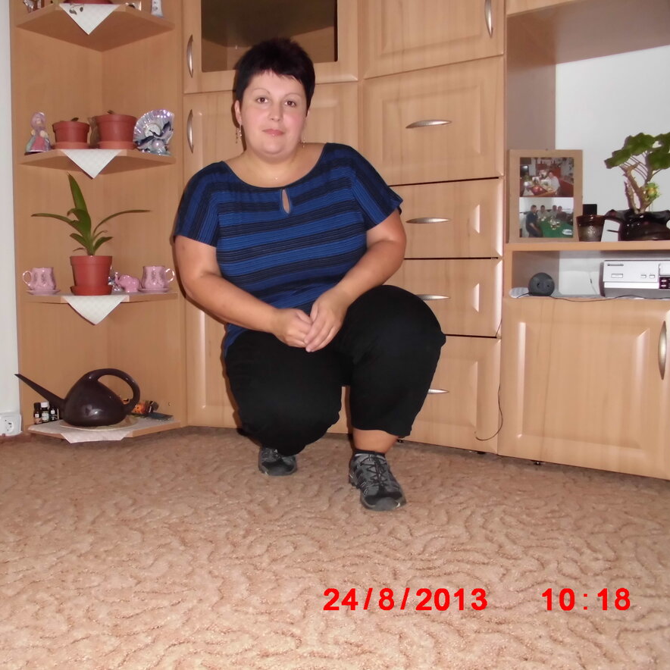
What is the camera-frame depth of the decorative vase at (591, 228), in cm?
173.8
